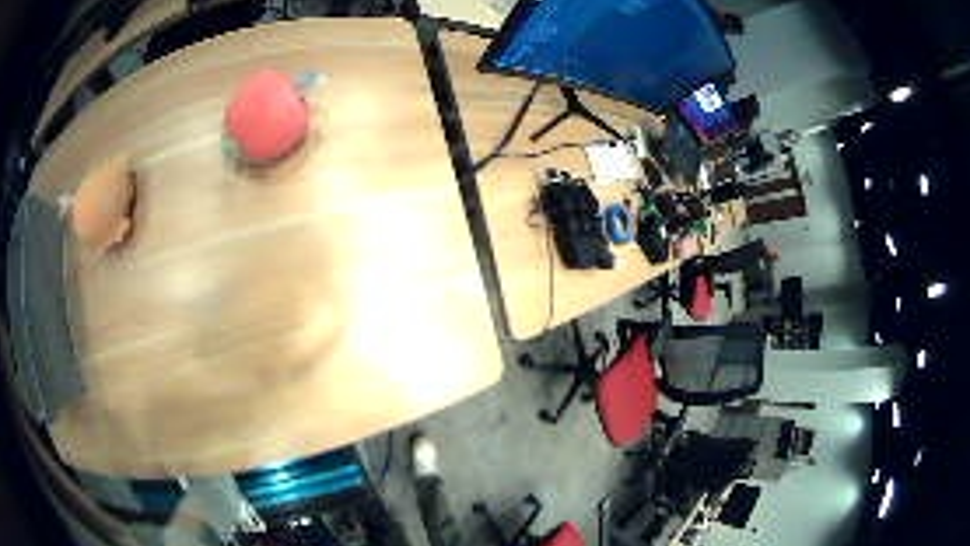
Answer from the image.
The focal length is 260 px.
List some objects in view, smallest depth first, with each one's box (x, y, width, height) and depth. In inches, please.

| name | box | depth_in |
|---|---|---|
| red round object | [224, 70, 84, 94] | 9.6 |
| black electronic device | [539, 172, 77, 98] | 20.7 |
| blue tape roll | [602, 203, 32, 42] | 26.5 |
| black electronic device | [637, 210, 32, 56] | 27.0 |
| red office chair | [595, 326, 63, 122] | 36.9 |
| red office chair | [634, 256, 80, 66] | 56.2 |

